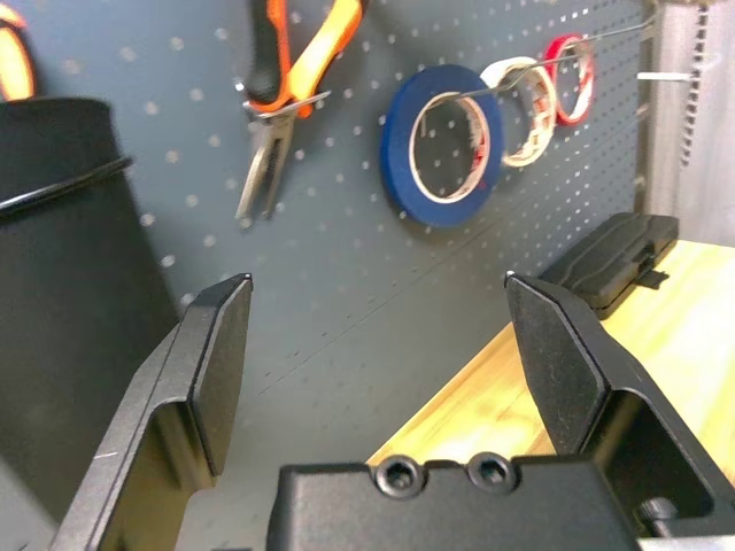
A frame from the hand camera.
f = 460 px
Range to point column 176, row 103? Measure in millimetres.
216 mm
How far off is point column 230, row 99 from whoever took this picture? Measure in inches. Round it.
9 in
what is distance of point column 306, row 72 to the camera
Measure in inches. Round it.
9 in
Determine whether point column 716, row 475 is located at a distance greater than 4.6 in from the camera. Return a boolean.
false
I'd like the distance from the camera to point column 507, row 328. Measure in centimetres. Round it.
48 cm
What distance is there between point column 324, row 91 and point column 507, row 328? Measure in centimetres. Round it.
32 cm
